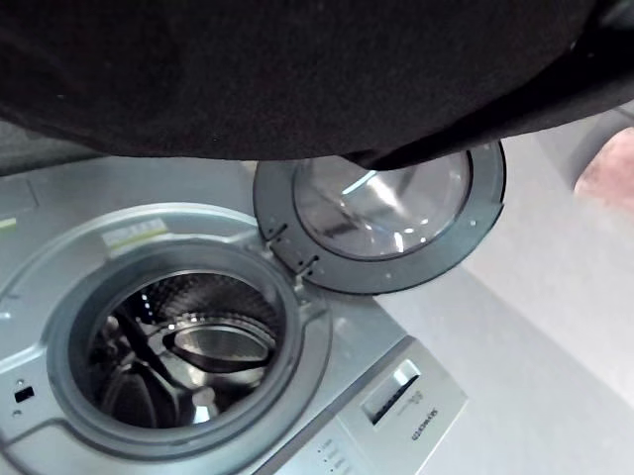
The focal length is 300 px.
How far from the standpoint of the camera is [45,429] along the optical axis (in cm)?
8.4

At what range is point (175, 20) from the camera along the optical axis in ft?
0.138

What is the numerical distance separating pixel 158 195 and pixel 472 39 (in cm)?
14.4

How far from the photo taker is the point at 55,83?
0.044 m

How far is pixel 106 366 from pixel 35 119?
0.163 m

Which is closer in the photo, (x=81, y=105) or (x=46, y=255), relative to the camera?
(x=81, y=105)

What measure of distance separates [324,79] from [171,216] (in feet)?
0.370

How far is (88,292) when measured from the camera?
111 millimetres

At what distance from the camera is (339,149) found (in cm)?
6.1

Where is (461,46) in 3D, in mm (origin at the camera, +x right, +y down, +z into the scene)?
(21, -31, 47)

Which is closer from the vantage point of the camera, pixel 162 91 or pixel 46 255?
pixel 162 91

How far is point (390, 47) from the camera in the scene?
4.6cm

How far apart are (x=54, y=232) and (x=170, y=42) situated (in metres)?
0.119

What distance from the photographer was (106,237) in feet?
0.405

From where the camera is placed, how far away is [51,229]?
12.0 cm

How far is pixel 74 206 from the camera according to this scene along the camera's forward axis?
0.433 feet

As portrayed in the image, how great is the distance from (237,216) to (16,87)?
0.107m

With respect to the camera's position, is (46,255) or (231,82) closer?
(231,82)

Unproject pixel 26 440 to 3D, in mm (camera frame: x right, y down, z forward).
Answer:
(-83, 54, 82)

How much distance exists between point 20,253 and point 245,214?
8.5cm

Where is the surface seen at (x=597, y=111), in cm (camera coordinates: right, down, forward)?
(6.1, -3.0, 6.7)
